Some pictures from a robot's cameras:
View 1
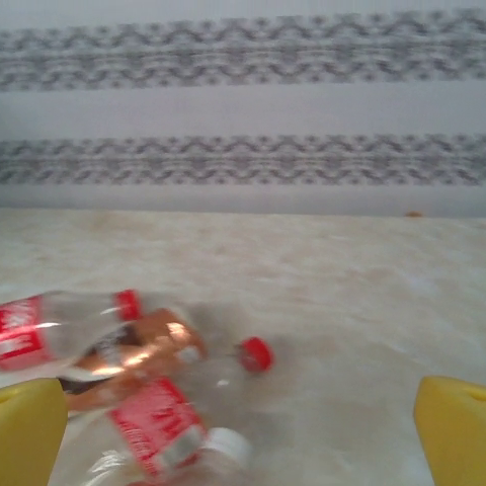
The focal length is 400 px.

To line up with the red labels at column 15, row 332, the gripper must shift left.
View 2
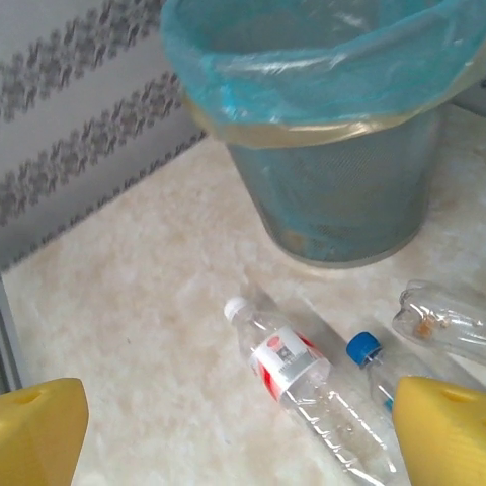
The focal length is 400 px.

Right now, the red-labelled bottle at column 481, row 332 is 33.2 cm from the gripper tips.
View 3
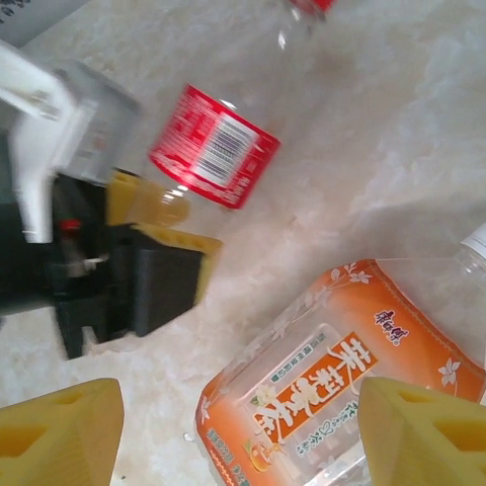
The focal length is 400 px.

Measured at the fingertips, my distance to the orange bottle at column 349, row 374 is 11.7 cm.
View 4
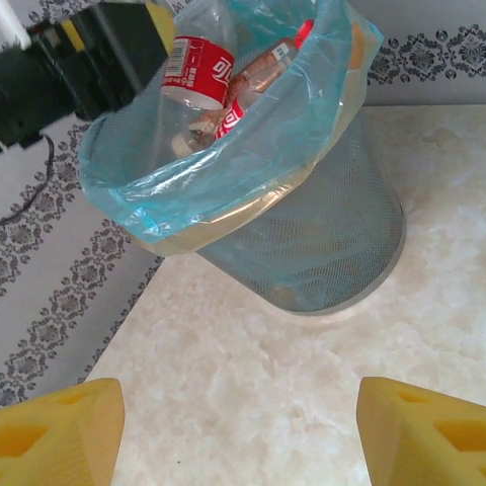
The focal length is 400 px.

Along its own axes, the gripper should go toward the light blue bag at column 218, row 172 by 1.3 cm left and 0.2 cm up.
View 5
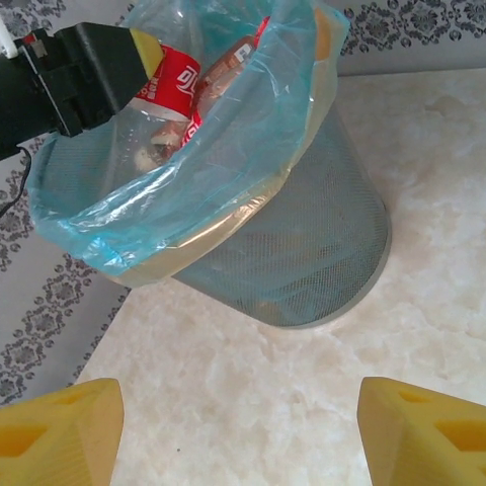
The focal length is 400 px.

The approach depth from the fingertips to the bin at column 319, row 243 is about 25.2 cm.
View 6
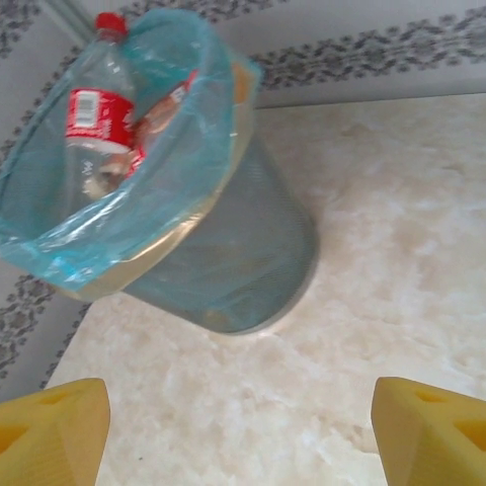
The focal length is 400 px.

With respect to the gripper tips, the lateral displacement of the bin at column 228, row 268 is 0.9 cm left.
